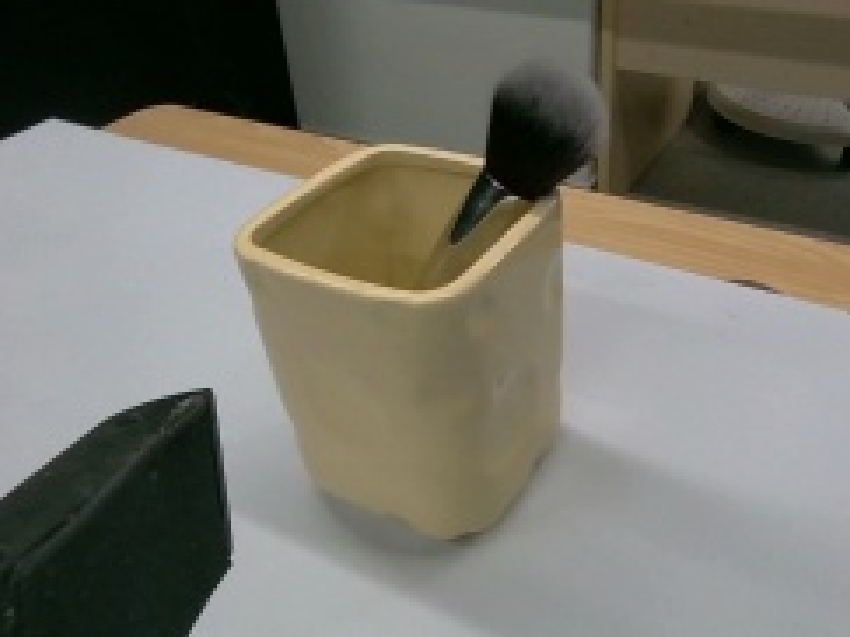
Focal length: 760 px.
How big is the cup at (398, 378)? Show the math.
Actual size ≈ 13.0 cm
Opposite edges: (398, 145), (398, 519)
Size in pixels = 519 - 145 = 374 px
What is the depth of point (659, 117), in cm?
177.8
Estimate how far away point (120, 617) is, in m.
0.062
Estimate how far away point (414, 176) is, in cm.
27.1
